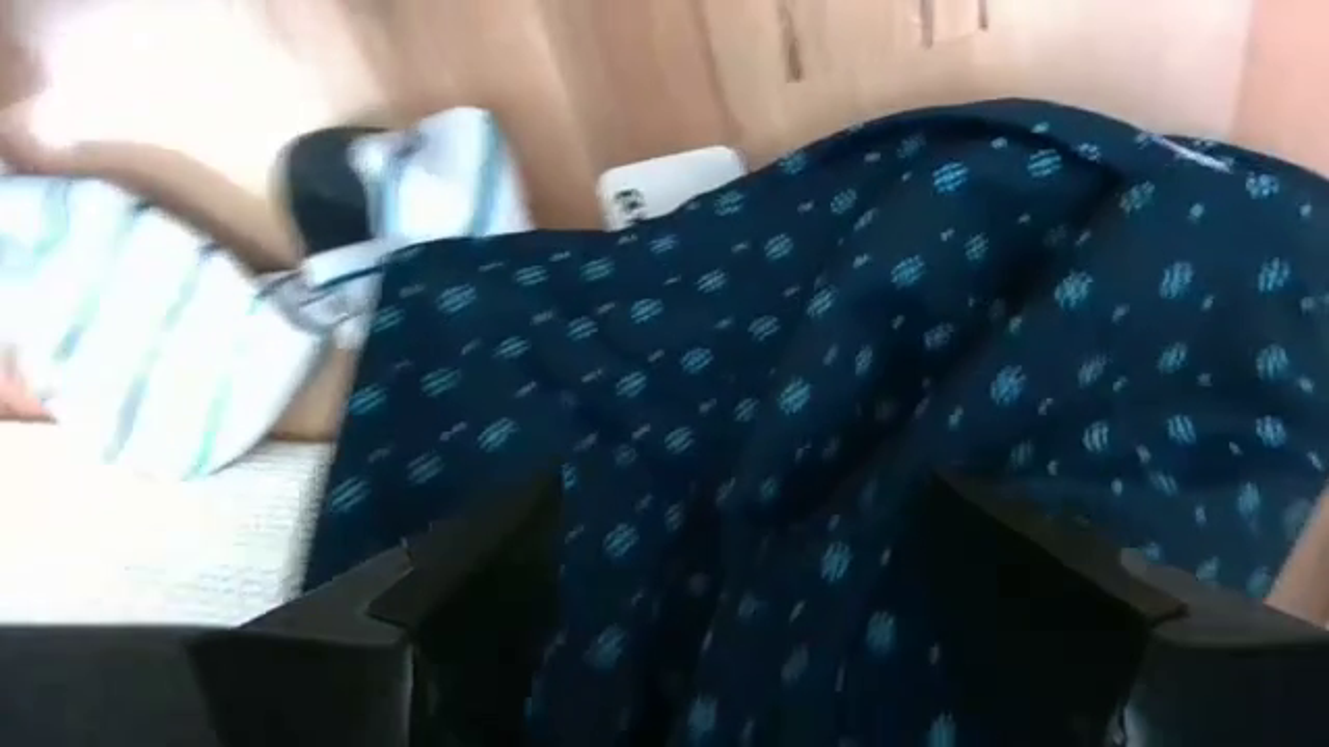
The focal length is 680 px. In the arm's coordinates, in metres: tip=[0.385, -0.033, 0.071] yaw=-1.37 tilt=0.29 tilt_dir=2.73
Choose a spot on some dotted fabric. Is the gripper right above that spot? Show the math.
Dotted fabric: at (831, 395)
Going straight down, the gripper lands at: (746, 435)
Error right in the picture ~ 0.015 m
Error up in the picture ~ 0.007 m
Picture right, in the arm's axes = (cos(yaw), sin(yaw)) = (cos(-1.37), sin(-1.37)) = (0.199, -0.980)
Picture up, in the arm's axes = (-sin(yaw), cos(yaw)) = (0.980, 0.199)
Move = error right * picture right + error up * picture up = 0.015 * (0.199, -0.980) + 0.007 * (0.980, 0.199) = (0.010, -0.013) m
New position = tip + move = (0.385, -0.033) + (0.010, -0.013) = (0.395, -0.046) m
Distance to move = sqrt(0.010**2 + (-0.013)**2) = 0.016 m
Lined up (within 0.02 m)? 0.016 < 0.02, so yes
